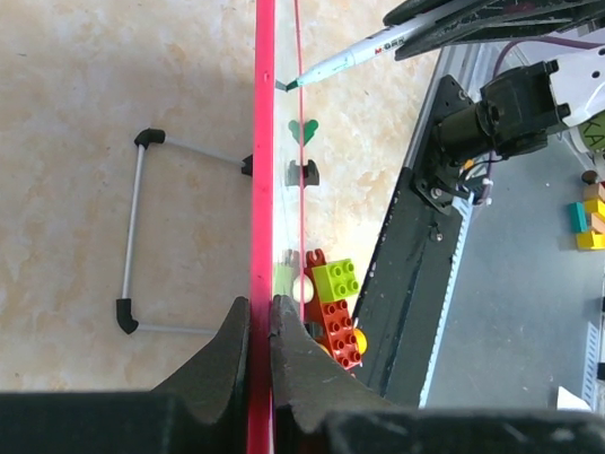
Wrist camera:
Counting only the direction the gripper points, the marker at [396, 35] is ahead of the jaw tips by 5.6 inches.
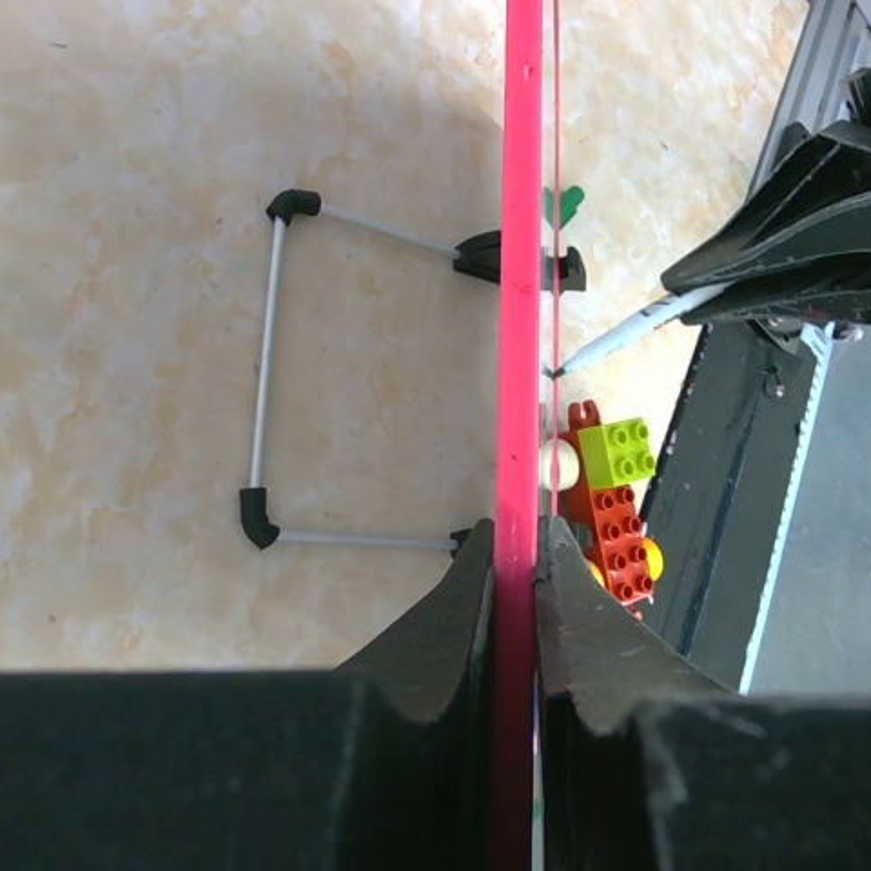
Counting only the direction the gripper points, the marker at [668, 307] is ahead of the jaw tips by 6.2 inches.
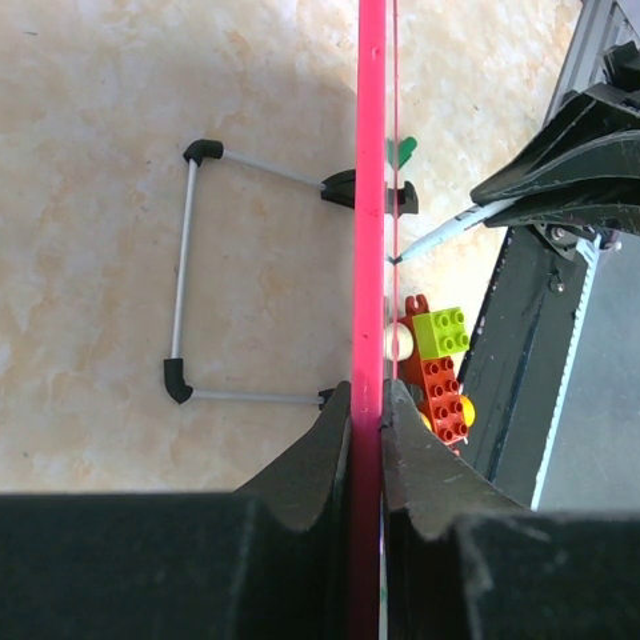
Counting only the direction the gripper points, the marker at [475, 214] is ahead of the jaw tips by 6.8 inches.
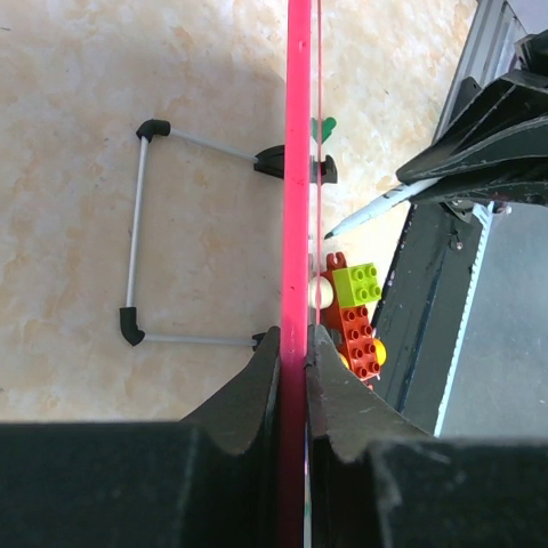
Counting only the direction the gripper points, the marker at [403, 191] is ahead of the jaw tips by 5.8 inches.
